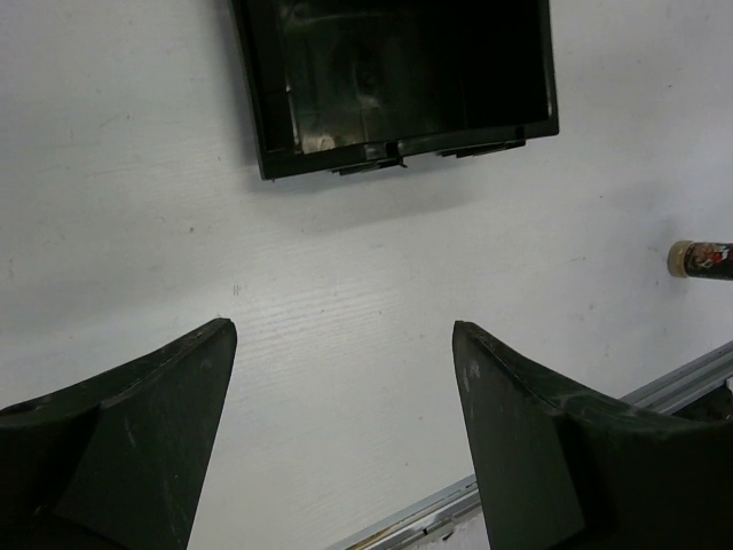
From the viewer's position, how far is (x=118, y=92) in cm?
24.4

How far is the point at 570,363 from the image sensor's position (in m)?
0.419

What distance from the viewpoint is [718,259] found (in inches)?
16.81

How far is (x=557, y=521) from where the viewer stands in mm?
73

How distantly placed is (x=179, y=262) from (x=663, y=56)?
0.483 meters

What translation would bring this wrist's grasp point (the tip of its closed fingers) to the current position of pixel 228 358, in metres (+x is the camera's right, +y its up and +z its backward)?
(-0.036, -0.009, 0.004)

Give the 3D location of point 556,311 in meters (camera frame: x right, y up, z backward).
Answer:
(0.179, -0.029, -0.404)

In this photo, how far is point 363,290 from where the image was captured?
0.320 m

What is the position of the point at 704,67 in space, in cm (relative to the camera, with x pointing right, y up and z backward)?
(36.0, 22.0, -46.2)

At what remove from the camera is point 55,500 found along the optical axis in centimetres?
6.4

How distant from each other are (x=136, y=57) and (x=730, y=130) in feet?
1.925

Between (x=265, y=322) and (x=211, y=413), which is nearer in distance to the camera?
(x=211, y=413)

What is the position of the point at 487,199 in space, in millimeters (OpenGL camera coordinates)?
(103, 63, -359)

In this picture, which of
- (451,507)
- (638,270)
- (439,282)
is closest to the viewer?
(439,282)

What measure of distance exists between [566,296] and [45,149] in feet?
1.321

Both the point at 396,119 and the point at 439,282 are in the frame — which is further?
the point at 439,282

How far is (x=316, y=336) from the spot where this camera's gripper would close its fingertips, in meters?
0.161

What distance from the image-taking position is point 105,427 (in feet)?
0.249

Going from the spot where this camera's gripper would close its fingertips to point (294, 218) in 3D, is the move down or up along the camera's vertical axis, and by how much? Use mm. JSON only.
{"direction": "up", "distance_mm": 56}

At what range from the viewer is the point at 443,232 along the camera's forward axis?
0.344m

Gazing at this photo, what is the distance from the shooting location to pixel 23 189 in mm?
230

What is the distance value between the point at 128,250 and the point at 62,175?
50 millimetres

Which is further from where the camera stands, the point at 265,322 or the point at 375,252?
the point at 375,252

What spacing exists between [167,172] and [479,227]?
0.230 metres

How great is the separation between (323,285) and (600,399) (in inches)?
9.23

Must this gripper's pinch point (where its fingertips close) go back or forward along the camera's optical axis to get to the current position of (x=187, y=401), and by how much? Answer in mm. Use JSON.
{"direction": "back", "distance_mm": 39}

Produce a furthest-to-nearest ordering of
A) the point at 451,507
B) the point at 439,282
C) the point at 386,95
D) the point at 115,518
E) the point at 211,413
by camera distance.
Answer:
the point at 451,507, the point at 439,282, the point at 386,95, the point at 211,413, the point at 115,518
